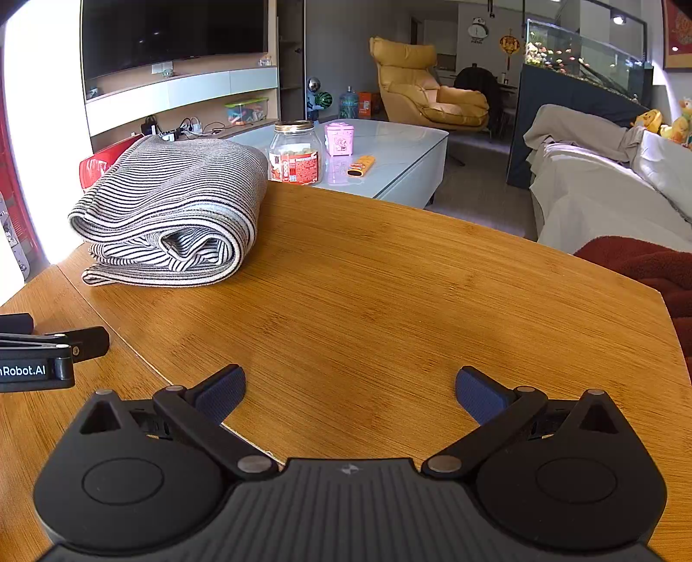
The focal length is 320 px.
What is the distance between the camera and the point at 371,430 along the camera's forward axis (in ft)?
0.445

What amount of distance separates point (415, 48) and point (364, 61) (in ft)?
6.318

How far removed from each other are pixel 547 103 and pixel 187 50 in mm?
2416

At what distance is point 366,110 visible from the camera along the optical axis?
396.9cm

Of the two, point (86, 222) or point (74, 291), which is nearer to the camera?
point (86, 222)

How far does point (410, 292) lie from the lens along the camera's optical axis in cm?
21.2

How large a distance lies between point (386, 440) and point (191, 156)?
0.269m

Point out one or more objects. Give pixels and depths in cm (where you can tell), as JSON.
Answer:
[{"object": "pink box", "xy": [340, 138], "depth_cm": 85.4}, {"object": "white coffee table", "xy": [389, 151], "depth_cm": 94.7}, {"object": "dark red cushion", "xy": [649, 268]}, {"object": "glass jar", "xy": [296, 151]}, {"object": "covered sofa", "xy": [606, 195], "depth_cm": 70.6}]

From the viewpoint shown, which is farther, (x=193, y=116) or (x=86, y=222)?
(x=193, y=116)

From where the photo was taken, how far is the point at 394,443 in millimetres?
130

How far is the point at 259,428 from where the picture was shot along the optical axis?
0.135 m

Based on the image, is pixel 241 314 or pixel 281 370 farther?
pixel 241 314

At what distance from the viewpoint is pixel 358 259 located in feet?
0.797

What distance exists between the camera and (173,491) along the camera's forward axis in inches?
1.56

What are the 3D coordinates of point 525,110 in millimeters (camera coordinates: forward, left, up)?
(1617, -1133, 1183)

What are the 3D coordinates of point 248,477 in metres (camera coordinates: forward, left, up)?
(0.049, 0.018, -0.033)

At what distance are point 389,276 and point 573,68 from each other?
2.335m

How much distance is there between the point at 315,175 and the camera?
2.232ft
